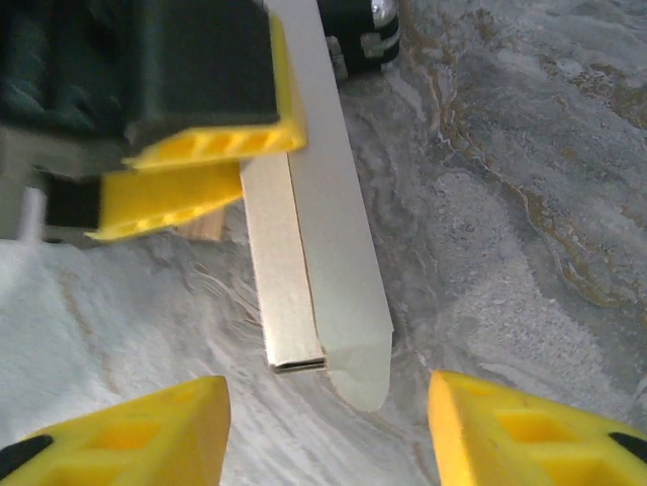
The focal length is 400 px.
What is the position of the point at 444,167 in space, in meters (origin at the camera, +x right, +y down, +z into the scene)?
(0.082, -0.052, 0.272)

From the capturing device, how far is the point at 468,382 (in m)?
0.085

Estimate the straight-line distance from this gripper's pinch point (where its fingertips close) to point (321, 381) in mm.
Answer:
170

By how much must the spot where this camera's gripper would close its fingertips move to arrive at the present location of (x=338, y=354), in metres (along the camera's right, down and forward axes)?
(0.003, 0.001, 0.037)

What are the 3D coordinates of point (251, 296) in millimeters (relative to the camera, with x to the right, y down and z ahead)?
(-53, 38, 282)

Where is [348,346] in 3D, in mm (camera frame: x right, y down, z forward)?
(8, 34, 131)

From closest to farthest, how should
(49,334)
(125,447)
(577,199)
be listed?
1. (125,447)
2. (577,199)
3. (49,334)

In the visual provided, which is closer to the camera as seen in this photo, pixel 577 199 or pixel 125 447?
pixel 125 447

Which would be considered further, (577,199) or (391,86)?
(391,86)

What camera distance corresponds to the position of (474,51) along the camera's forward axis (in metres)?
0.290

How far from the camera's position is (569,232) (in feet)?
0.794

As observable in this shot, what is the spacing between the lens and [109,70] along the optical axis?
85mm

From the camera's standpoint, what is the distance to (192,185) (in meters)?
0.152

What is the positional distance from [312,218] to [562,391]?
7.33 inches

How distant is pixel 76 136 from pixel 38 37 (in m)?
0.020

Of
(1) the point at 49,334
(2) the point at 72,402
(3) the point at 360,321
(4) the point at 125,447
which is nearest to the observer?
(4) the point at 125,447

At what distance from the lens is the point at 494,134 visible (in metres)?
0.270

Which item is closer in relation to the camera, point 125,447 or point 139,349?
point 125,447

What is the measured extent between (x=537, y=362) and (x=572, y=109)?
167 mm

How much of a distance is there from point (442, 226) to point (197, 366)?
0.195 meters

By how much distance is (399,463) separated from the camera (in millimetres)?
231

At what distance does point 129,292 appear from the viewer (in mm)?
307

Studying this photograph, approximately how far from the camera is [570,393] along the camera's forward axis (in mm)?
220

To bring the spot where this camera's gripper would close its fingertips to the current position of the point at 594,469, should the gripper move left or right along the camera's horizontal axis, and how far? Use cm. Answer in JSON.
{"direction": "right", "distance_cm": 4.0}

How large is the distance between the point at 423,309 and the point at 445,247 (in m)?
0.043

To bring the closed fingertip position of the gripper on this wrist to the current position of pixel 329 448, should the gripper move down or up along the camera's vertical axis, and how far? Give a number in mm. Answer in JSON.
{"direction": "down", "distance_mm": 91}

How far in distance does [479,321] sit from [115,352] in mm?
261
